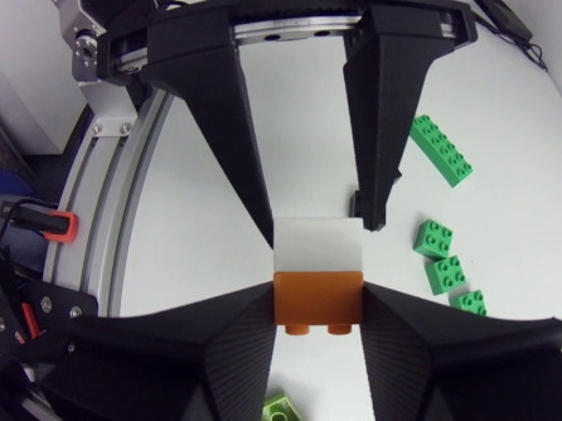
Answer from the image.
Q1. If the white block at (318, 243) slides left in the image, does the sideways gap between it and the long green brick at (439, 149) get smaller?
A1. no

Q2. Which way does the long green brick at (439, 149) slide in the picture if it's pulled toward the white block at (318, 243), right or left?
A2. left

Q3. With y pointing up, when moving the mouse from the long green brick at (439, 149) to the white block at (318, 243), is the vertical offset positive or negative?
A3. negative

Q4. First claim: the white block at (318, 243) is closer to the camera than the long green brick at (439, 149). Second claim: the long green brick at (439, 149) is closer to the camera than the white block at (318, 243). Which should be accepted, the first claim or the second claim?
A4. the first claim

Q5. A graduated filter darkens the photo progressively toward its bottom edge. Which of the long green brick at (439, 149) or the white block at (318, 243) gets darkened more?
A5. the white block

